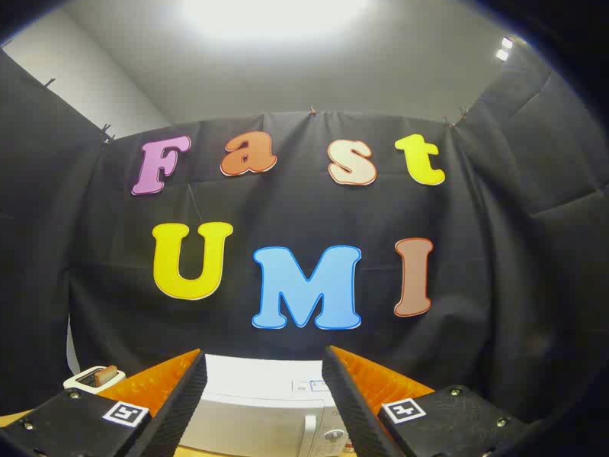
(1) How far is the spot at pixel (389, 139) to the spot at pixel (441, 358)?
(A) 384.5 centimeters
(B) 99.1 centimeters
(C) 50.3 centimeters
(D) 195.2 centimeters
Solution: B
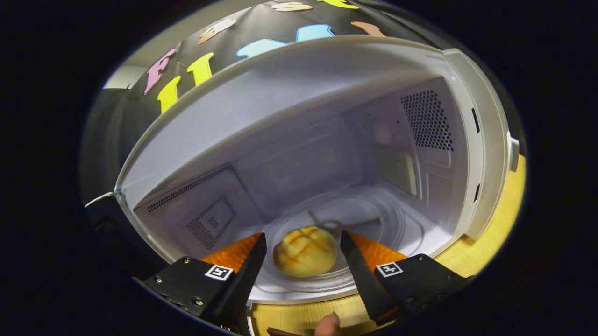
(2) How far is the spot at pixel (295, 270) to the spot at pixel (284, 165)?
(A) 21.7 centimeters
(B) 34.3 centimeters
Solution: A
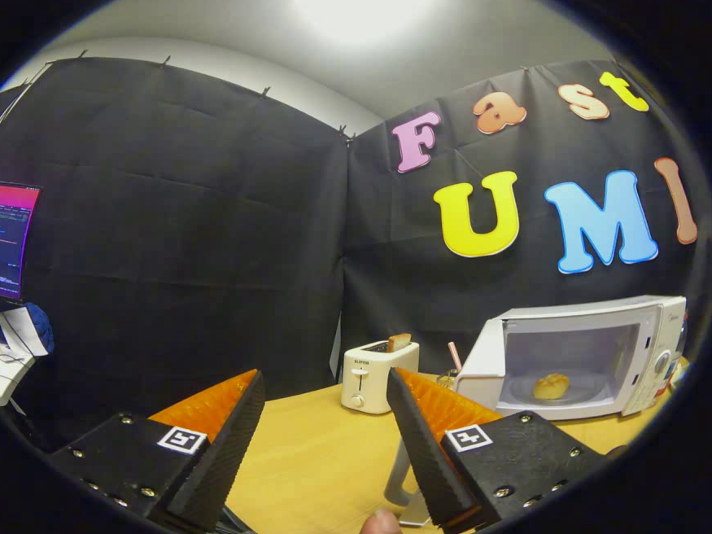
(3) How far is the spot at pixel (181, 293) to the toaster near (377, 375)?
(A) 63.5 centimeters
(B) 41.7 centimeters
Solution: A
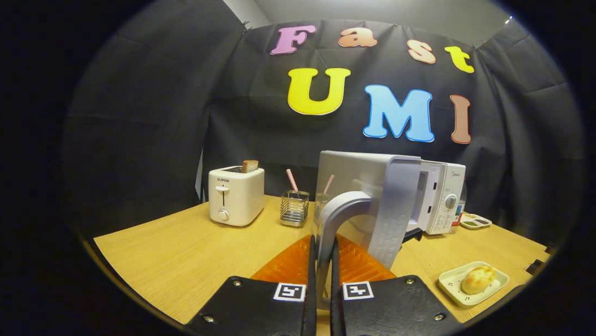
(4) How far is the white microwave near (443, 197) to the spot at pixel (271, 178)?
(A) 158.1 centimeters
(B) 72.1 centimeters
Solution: B
